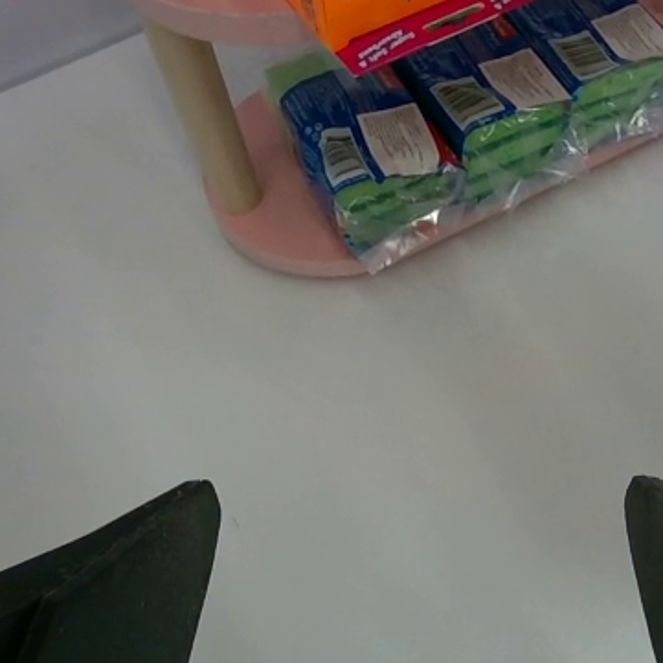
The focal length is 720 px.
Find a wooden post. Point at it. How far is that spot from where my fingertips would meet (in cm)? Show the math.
Where the fingertips would meet: pixel (419, 497), depth ≈ 14.9 cm
Wooden post: pixel (188, 63), depth ≈ 34.9 cm
Ahead = object depth − fingertip depth = 34.9 − 14.9 = 20.0 cm
Right of the fingertips ≈ -11.2 cm
Down from the fingertips ≈ -18.7 cm
Distance = √(ahead² + right² + down²) = √(20.0² + (-11.2)² + (-18.7)²) = 29.6 cm
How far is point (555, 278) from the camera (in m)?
0.463
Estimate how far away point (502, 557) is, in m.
0.384
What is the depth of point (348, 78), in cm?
41.6
